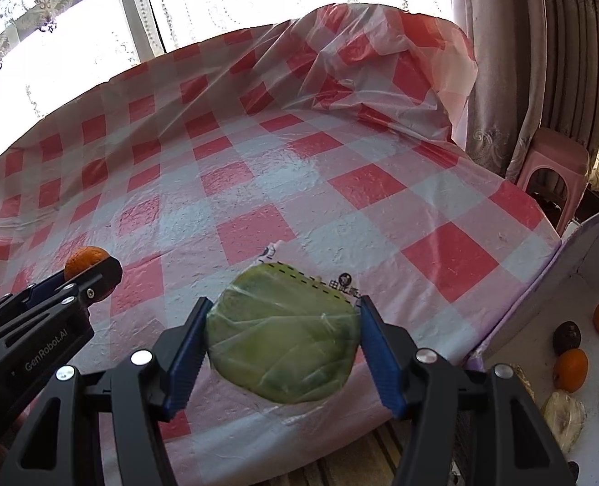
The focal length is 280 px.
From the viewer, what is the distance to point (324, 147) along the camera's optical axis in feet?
1.056

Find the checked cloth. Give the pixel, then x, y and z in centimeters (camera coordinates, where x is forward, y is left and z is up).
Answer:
(286, 169), at (29.7, 1.3, 7.9)

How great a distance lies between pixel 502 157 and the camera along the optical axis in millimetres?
844

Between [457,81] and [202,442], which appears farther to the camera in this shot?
[457,81]

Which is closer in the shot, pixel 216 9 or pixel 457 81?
pixel 457 81

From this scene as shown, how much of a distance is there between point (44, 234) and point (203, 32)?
544mm

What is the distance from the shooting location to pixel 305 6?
53.4 cm

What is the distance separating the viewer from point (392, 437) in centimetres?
12.6

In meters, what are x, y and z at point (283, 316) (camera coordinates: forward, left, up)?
(0.106, 0.006, -0.028)

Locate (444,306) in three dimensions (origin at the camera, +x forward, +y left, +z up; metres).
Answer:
(0.155, -0.090, -0.040)

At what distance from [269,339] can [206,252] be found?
145 millimetres

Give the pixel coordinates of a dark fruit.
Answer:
(566, 336)

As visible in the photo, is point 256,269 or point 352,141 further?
point 352,141

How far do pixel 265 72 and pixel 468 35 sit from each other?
0.761 m

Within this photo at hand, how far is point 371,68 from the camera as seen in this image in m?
0.304

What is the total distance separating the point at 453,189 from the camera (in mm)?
230

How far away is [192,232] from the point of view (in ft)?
0.812

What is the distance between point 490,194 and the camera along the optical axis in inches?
8.49

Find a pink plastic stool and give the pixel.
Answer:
(555,165)

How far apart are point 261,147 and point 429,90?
0.224 meters
